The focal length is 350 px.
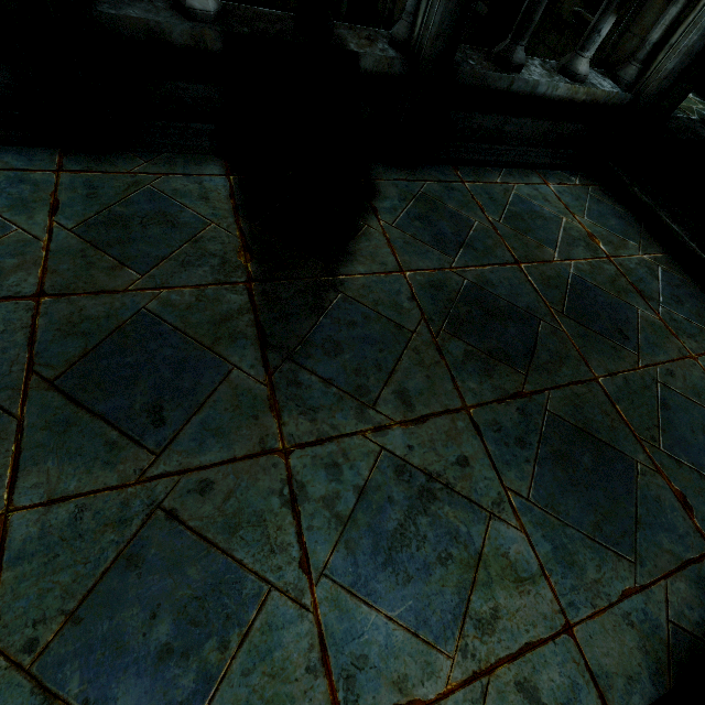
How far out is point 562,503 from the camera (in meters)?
2.40

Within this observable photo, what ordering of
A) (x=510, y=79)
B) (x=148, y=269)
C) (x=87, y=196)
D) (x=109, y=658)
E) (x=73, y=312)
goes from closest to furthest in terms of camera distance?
(x=109, y=658), (x=73, y=312), (x=148, y=269), (x=87, y=196), (x=510, y=79)

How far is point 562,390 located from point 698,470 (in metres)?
1.19

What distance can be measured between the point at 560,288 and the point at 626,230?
6.31 ft

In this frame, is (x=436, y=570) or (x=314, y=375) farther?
(x=314, y=375)

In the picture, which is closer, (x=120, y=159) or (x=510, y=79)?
(x=120, y=159)

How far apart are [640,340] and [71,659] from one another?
4.73 m

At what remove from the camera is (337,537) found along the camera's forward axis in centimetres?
199

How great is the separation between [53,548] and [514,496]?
2610 millimetres

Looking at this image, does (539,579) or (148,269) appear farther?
(148,269)

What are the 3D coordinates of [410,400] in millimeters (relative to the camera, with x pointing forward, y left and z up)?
(2559, -420, -348)

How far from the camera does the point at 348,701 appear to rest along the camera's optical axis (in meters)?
1.65

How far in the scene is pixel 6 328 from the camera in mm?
2193

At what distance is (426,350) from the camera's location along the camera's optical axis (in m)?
2.83

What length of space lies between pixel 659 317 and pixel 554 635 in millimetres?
3385

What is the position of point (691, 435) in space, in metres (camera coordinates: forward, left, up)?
(2.97, -2.86, -0.70)

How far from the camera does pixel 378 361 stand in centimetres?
267

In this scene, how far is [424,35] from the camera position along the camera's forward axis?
127 inches

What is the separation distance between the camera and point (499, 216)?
4090 millimetres

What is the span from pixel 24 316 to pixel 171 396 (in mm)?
1092

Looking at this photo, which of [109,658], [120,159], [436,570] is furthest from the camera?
[120,159]

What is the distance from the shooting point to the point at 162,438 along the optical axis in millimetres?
2061

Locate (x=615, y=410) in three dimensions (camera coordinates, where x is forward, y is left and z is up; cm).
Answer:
(294, -219, -48)
